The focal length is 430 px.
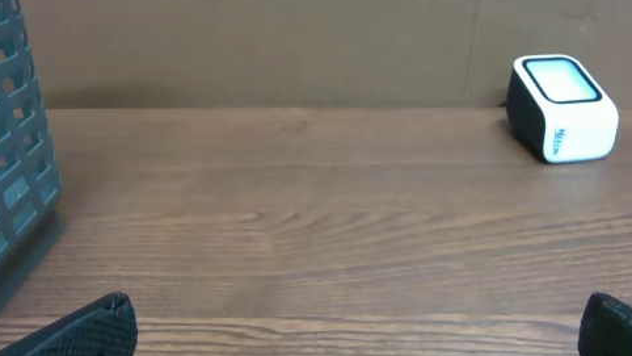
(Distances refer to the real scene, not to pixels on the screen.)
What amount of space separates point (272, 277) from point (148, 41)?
438 millimetres

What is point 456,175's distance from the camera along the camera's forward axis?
1.494 feet

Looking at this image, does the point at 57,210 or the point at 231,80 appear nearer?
the point at 57,210

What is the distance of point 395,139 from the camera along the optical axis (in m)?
0.531

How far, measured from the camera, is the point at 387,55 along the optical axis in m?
0.589

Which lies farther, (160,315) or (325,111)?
(325,111)

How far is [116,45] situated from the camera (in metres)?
0.629

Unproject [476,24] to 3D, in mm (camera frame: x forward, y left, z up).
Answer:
(553, -217, 208)

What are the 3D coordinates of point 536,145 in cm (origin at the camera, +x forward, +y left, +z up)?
(47.0, -25.5, 3.8)

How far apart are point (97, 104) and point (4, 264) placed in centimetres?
40.5

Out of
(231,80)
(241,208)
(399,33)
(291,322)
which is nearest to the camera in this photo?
(291,322)

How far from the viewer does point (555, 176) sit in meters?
0.443

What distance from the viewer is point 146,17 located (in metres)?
0.603

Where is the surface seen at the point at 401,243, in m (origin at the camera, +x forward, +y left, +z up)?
(0.367, -0.075, -0.057)

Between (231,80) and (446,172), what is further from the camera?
(231,80)

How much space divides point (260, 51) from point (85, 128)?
0.257m

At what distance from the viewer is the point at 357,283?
332 mm

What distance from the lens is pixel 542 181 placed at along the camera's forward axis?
0.437 meters

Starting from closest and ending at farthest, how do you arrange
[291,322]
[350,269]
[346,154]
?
[291,322] → [350,269] → [346,154]

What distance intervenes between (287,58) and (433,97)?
0.219 metres

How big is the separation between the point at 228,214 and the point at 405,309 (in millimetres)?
193

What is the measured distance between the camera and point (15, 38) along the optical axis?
0.314 metres

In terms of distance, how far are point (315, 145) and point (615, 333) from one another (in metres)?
0.464
